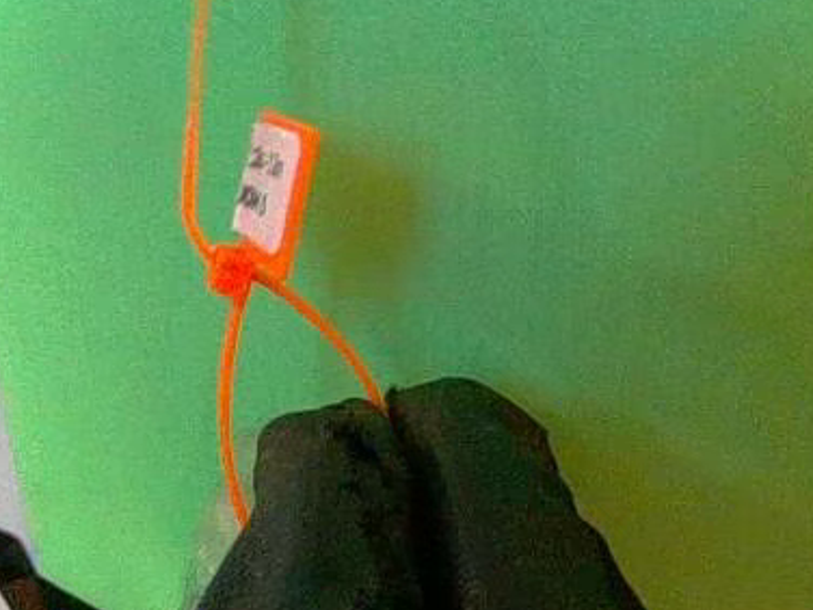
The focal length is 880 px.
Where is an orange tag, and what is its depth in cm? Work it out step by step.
Pixel: (269, 206)
Opposite edges: (257, 264), (290, 120)
Apparent size = √((290 - 257)² + (264 - 120)²) = 148 px
True size ≈ 1.7 cm
Depth = focal length × true size / apparent size = 880 × 1.7 / 148 = 10.1 cm
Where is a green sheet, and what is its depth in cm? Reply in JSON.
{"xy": [654, 83], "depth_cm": 8.0}
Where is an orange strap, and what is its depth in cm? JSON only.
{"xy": [230, 271], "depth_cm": 10.5}
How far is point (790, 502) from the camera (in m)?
0.086
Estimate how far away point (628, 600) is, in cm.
7.1
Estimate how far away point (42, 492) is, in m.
0.186
